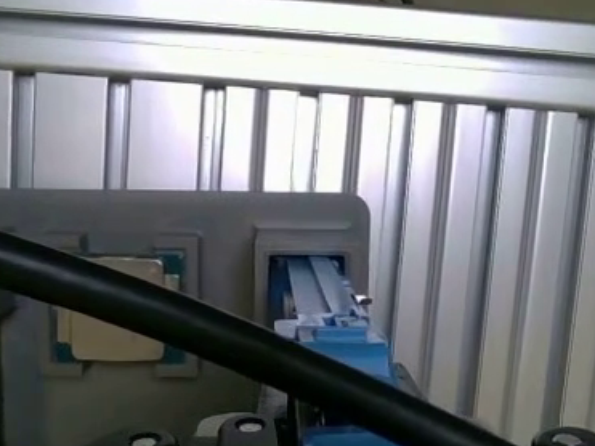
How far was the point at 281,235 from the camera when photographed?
0.828ft

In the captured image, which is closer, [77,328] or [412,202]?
[77,328]

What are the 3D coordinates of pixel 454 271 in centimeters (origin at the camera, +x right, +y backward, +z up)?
(6.9, -27.8, -2.1)

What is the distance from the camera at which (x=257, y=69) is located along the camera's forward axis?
0.264 metres

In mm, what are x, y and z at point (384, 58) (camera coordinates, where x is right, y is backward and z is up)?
(37, -268, 70)

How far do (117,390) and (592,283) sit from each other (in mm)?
213

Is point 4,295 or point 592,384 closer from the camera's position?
point 4,295

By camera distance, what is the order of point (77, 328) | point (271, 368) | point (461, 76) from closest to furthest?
1. point (271, 368)
2. point (77, 328)
3. point (461, 76)

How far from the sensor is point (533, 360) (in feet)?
0.932

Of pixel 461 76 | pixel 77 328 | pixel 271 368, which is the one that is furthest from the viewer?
pixel 461 76

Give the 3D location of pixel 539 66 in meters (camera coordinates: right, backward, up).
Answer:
(0.105, -0.273, 0.068)

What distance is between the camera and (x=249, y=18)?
0.262 metres

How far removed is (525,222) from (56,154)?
0.667 feet

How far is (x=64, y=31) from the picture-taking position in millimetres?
260

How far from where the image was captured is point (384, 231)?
10.80 inches

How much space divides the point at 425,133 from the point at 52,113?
15.8 cm

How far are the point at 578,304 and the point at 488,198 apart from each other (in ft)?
0.208

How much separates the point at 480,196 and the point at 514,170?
0.060 feet

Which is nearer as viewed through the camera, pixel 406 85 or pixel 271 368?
pixel 271 368

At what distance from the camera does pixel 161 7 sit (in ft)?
0.849

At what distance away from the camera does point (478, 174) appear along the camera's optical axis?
275mm

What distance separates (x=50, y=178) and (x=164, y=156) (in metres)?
0.049

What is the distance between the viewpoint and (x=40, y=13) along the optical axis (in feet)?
0.841
